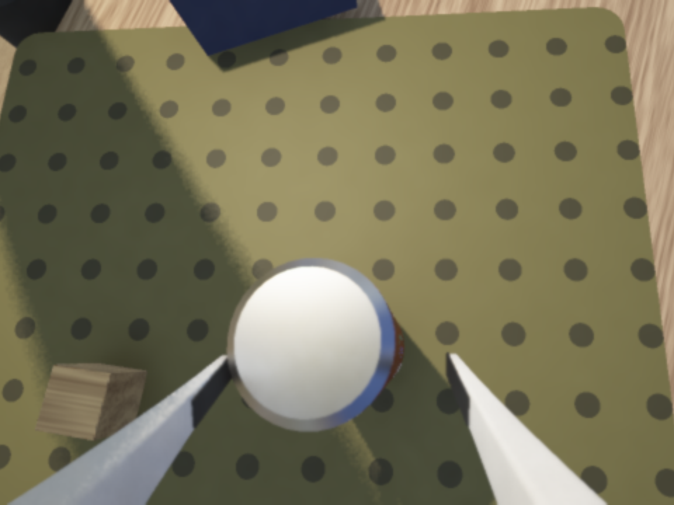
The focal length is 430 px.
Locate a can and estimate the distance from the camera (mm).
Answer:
(312,344), 132 mm

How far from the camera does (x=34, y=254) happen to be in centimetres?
31.4

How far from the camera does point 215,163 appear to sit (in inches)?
12.06

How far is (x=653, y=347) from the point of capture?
9.11 inches

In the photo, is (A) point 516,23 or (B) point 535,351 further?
(A) point 516,23

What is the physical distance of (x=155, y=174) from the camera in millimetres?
312

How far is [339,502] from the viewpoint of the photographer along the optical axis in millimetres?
244

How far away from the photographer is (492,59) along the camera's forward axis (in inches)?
11.35

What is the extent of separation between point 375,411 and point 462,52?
0.24 meters

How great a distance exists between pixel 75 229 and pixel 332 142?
18.4 cm

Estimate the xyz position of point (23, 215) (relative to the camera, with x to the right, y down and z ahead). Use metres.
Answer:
(-0.214, -0.026, 0.323)

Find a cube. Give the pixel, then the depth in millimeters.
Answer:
(90, 400), 247 millimeters

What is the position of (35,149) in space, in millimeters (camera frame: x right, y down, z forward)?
(-213, -74, 334)

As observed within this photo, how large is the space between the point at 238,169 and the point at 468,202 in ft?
0.51

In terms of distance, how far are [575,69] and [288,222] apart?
8.52 inches

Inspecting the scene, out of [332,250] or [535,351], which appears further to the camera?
[332,250]

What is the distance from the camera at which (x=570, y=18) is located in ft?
0.94

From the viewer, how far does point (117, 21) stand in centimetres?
35.0
